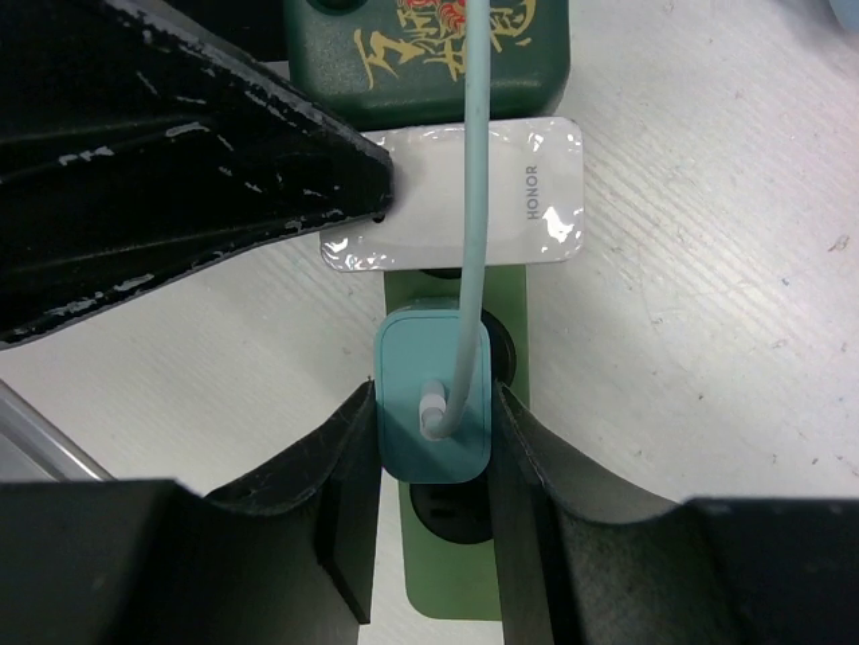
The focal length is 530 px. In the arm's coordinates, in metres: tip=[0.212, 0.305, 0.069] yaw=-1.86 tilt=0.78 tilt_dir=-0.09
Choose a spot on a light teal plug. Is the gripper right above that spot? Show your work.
Light teal plug: at (410, 363)
Going straight down, the gripper lands at: (435, 394)
Gap right in the image ≈ -0.001 m
Gap up in the image ≈ 0.013 m
Image right, in the arm's axes = (cos(yaw), sin(yaw)) = (cos(-1.86), sin(-1.86)) = (-0.285, -0.958)
Image up, in the arm's axes = (-sin(yaw), cos(yaw)) = (0.958, -0.285)
Move = gap right × image right + gap up × image up = -0.001 × (-0.285, -0.958) + 0.013 × (0.958, -0.285) = (0.013, -0.003) m
Target = tip + move = (0.212, 0.305) + (0.013, -0.003) = (0.225, 0.302) m
Length of the move = √(0.013² + (-0.003)²) = 0.013 m
Lined up (within 0.02 m)? 0.013 < 0.02, so yes
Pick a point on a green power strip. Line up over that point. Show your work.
Green power strip: at (451, 593)
Going straight down, the gripper lands at: (435, 394)
Gap right in the image ≈ 0.003 m
Gap up in the image ≈ -0.068 m
Image right, in the arm's axes = (cos(yaw), sin(yaw)) = (cos(-1.86), sin(-1.86)) = (-0.285, -0.958)
Image up, in the arm's axes = (-sin(yaw), cos(yaw)) = (0.958, -0.285)
Move = gap right × image right + gap up × image up = 0.003 × (-0.285, -0.958) + (-0.068) × (0.958, -0.285) = (-0.066, 0.017) m
Target = tip + move = (0.212, 0.305) + (-0.066, 0.017) = (0.146, 0.322) m
Length of the move = √((-0.066)² + 0.017²) = 0.068 m
Already lined up (within 0.02 m)? 0.068 ≥ 0.02, so no
